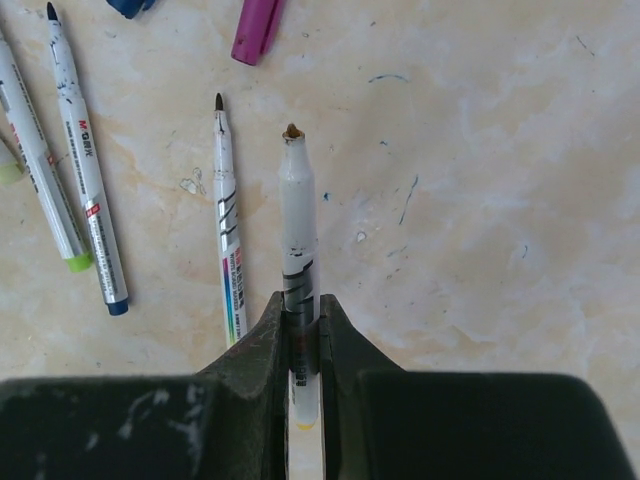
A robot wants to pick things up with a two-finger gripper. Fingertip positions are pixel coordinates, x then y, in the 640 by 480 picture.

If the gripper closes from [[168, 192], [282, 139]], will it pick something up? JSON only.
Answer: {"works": true}

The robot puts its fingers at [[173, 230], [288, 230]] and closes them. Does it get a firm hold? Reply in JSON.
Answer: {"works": true}

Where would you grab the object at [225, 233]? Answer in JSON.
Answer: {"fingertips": [[196, 219], [262, 219]]}

